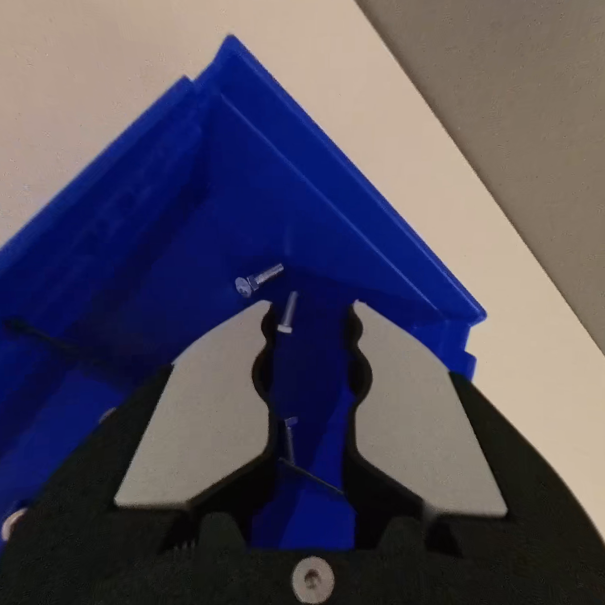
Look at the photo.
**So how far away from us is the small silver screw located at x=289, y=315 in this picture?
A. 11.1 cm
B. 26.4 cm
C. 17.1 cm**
B

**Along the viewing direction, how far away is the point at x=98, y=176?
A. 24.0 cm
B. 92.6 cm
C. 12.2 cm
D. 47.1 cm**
C

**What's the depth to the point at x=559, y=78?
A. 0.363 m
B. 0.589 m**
A

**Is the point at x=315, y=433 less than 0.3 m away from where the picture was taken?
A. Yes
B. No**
A

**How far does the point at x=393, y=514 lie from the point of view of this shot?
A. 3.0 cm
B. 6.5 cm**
B

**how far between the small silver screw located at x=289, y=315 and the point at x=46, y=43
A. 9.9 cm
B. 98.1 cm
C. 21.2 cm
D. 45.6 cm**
C

